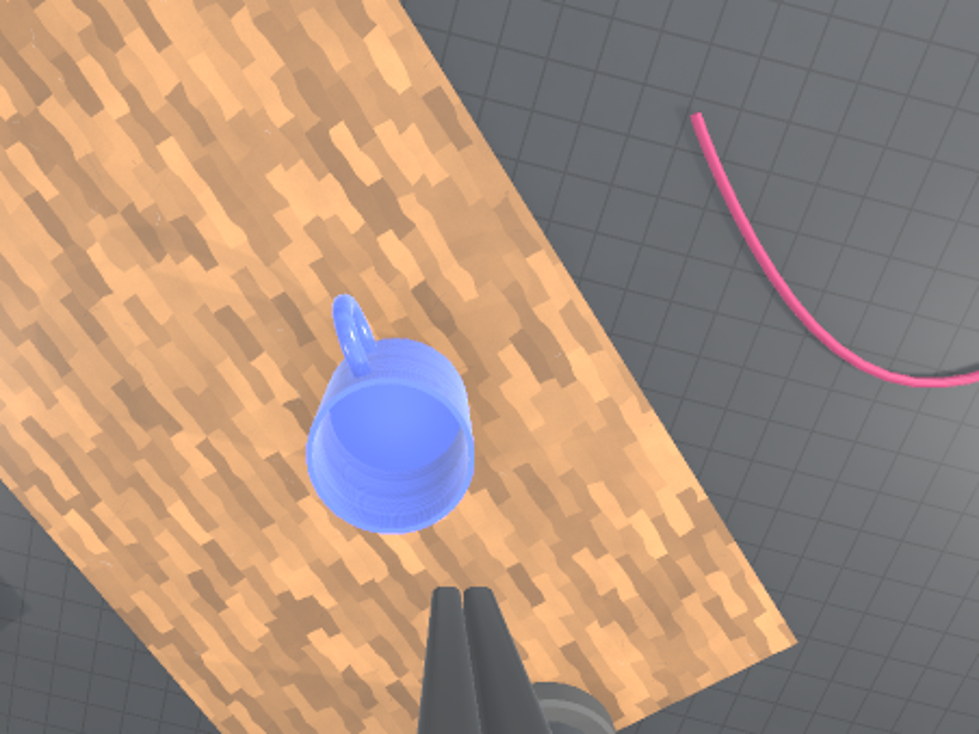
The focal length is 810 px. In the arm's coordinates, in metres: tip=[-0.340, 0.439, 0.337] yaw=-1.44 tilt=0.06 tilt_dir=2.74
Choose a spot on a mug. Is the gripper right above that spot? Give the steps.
Mug: at (390, 431)
Going straight down, the gripper lands at: (440, 293)
Offset right in the picture ≈ -0.028 m
Offset up in the picture ≈ -0.079 m
Picture right, in the arm's axes = (cos(yaw), sin(yaw)) = (cos(-1.44), sin(-1.44)) = (0.130, -0.991)
Picture up, in the arm's axes = (-sin(yaw), cos(yaw)) = (0.991, 0.130)
Move = offset right × picture right + offset up × picture up = -0.028 × (0.130, -0.991) + (-0.079) × (0.991, 0.130) = (-0.082, 0.017) m
Target = tip + move = (-0.340, 0.439) + (-0.082, 0.017) = (-0.422, 0.456) m
Length of the move = √((-0.082)² + 0.017²) = 0.084 m
Lined up (within 0.02 m)? 0.084 ≥ 0.02, so no
